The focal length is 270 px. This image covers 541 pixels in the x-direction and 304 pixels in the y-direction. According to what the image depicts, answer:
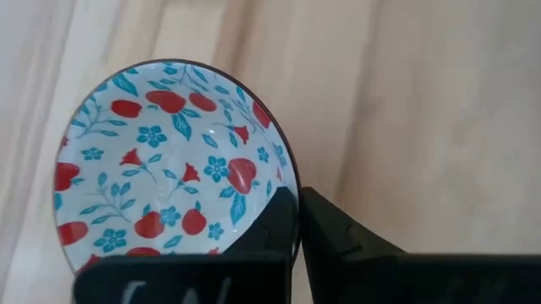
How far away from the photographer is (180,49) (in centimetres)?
17.4

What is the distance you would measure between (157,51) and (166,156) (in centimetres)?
8.5

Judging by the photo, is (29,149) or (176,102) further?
(29,149)

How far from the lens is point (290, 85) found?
0.163m

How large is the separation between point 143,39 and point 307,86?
0.112m

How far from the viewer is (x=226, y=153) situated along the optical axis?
128 mm

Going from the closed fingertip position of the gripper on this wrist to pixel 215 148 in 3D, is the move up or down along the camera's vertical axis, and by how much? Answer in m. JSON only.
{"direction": "up", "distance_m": 0.022}

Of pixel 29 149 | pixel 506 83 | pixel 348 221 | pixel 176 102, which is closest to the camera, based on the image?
pixel 348 221

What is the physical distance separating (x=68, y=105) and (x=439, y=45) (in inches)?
9.32

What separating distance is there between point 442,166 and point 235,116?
0.116 meters

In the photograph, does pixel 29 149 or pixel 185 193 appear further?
pixel 29 149

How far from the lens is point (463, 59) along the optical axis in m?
0.150

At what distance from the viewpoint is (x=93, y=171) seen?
12.2 centimetres

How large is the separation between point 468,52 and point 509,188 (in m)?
0.077

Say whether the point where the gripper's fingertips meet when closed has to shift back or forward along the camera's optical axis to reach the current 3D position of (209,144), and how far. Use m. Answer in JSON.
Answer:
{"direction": "forward", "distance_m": 0.019}

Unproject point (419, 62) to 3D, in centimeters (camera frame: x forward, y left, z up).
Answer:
(15.3, -8.3, 5.2)

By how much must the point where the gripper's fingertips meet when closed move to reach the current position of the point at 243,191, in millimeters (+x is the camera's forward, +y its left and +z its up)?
(19, 24, 2)

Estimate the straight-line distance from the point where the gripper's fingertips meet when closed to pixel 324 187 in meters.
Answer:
0.052

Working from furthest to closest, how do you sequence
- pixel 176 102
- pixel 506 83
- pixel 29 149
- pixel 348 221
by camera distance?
pixel 29 149 → pixel 506 83 → pixel 176 102 → pixel 348 221

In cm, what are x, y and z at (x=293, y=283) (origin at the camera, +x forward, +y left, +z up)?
(15.8, -1.2, -7.4)

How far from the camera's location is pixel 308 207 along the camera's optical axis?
8.6cm

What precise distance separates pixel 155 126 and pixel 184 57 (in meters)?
0.069

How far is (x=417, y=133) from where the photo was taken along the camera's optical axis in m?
0.152

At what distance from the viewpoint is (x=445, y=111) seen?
0.150 metres

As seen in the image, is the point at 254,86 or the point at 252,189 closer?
the point at 252,189

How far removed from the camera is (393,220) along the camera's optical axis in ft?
0.497

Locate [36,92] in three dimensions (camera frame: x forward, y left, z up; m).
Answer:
(0.188, 0.164, 0.043)
